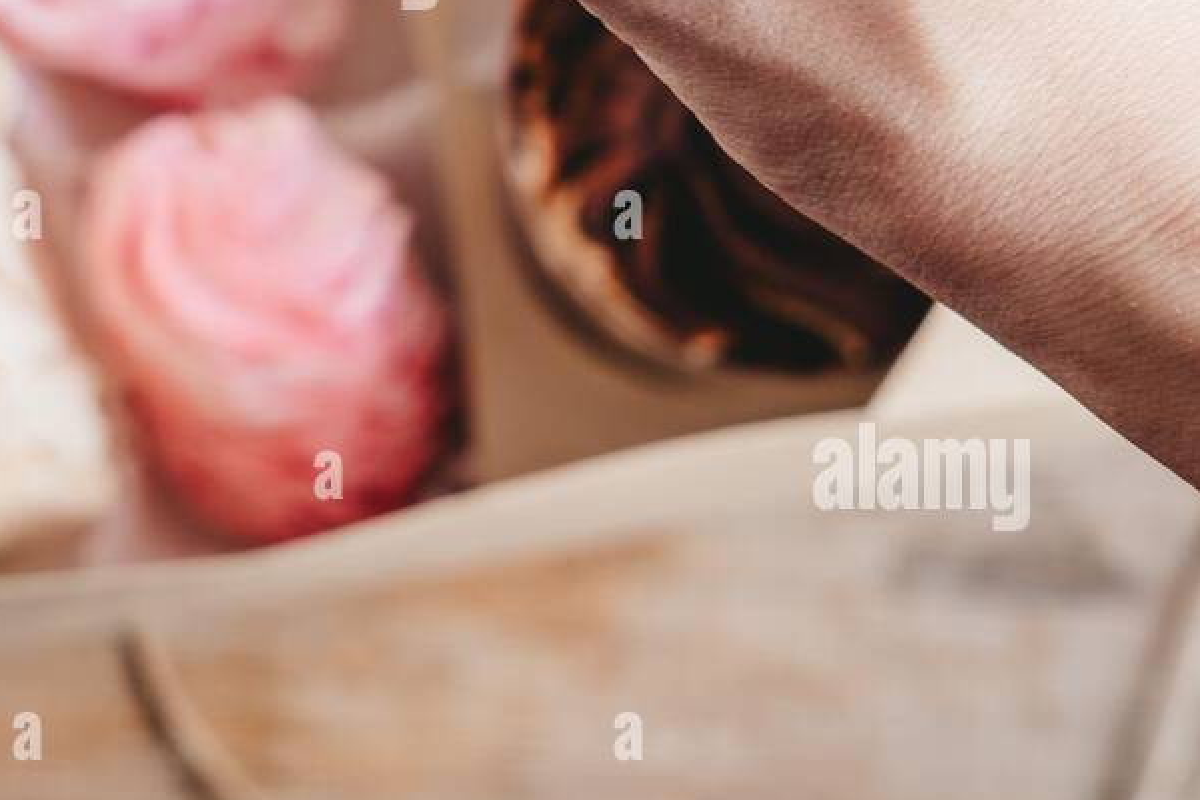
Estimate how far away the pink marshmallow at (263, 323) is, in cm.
42.7
